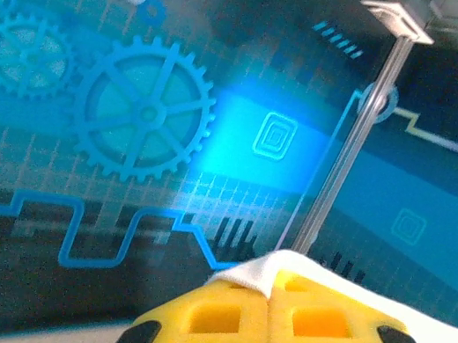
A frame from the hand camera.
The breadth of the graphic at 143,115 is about twenty-six centimetres.
